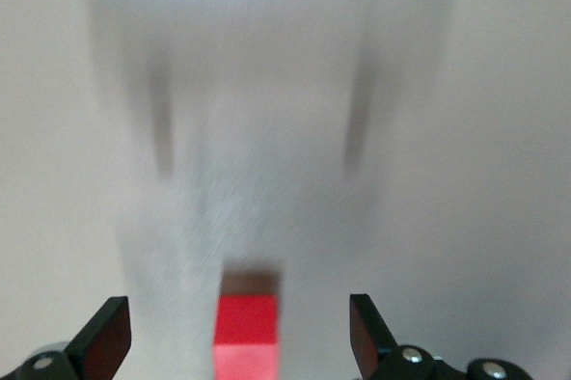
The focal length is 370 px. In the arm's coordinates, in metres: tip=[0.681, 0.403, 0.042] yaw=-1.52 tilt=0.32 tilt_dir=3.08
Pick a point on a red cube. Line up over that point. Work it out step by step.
Red cube: at (246, 348)
Spot straight below the gripper: (246, 244)
Error right in the image ≈ 0.001 m
Error up in the image ≈ -0.035 m
Image right, in the arm's axes = (cos(yaw), sin(yaw)) = (cos(-1.52), sin(-1.52)) = (0.051, -0.999)
Image up, in the arm's axes = (-sin(yaw), cos(yaw)) = (0.999, 0.051)
Move = error right * image right + error up * image up = 0.001 * (0.051, -0.999) + (-0.035) * (0.999, 0.051) = (-0.035, -0.003) m
Target = tip + move = (0.681, 0.403) + (-0.035, -0.003) = (0.646, 0.400) m
Length of the move = sqrt((-0.035)^2 + (-0.003)^2) = 0.035 m
Lined up before moving (within 0.02 m)? 0.035 >= 0.02, so no
